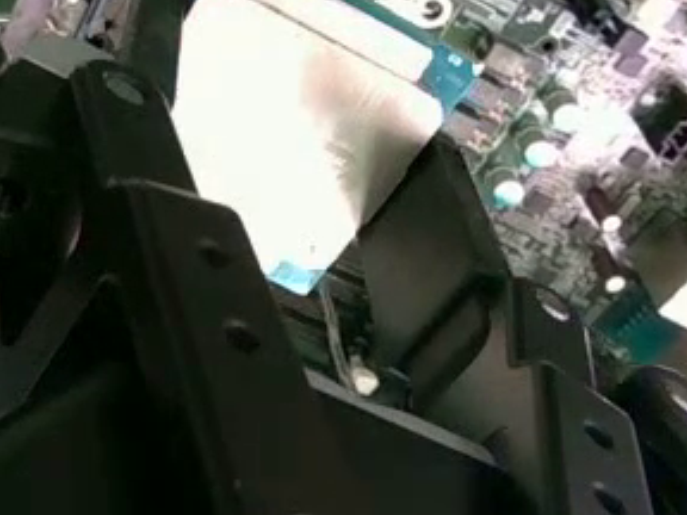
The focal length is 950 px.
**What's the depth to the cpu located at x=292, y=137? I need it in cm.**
14.6

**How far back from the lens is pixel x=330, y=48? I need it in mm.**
137

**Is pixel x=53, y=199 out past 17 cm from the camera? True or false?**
False.

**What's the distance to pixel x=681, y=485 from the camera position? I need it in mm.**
111

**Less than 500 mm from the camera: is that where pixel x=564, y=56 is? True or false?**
True.

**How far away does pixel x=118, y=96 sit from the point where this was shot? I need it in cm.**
10.6

